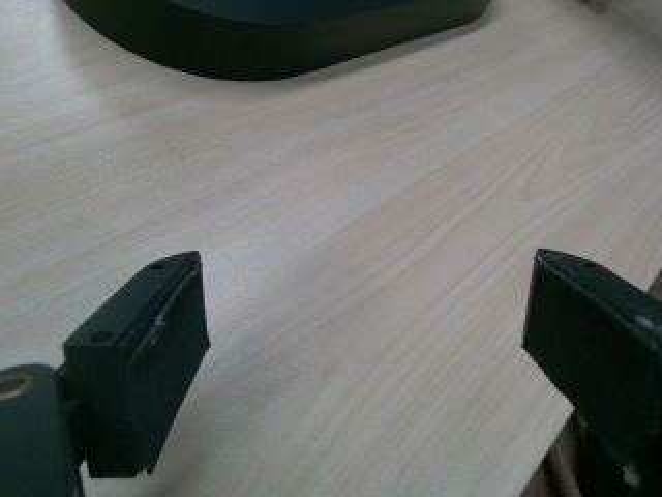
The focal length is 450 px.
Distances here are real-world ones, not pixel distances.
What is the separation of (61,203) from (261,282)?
0.229 ft

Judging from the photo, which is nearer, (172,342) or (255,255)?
(172,342)

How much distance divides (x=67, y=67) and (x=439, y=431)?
19.1cm

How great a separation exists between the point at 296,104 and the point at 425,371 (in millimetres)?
126

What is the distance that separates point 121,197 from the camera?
0.498 feet

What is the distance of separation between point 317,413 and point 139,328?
0.278ft

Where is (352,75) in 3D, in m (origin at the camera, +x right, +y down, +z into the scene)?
(0.011, -0.087, 0.226)

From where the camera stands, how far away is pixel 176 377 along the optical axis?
80mm

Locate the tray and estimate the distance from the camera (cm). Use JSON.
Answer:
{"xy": [278, 40], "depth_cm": 18.6}

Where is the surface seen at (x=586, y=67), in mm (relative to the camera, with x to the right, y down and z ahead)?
(181, -128, 319)

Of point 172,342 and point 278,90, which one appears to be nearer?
point 172,342

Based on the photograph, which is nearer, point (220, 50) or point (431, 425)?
point (431, 425)

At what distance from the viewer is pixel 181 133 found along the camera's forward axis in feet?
0.568

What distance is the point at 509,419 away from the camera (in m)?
0.159

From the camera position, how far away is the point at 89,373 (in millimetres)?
62

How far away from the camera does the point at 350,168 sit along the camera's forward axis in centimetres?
19.4

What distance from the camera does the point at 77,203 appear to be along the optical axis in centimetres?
14.6

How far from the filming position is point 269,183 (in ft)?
0.577
